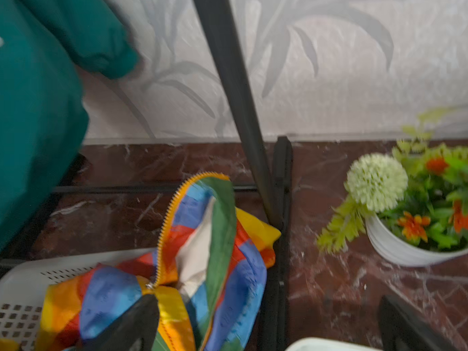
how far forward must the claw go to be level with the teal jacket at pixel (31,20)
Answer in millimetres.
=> 247 millimetres forward.
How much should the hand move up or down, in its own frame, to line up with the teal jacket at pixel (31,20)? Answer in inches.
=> Move the gripper 4.7 inches up.
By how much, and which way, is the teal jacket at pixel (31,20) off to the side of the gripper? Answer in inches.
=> That's 10.9 inches left.
